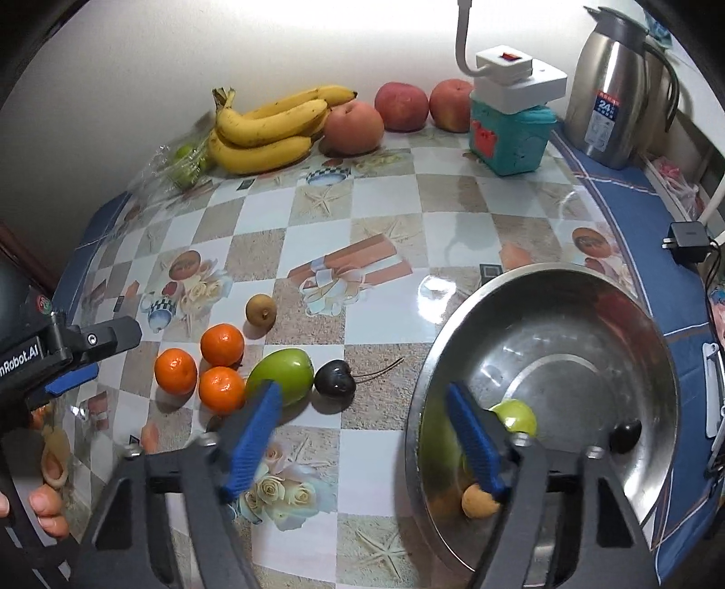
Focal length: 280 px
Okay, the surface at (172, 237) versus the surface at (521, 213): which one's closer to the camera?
surface at (521, 213)

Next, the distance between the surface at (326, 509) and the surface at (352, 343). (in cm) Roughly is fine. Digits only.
12

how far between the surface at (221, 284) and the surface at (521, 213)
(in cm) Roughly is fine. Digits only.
31

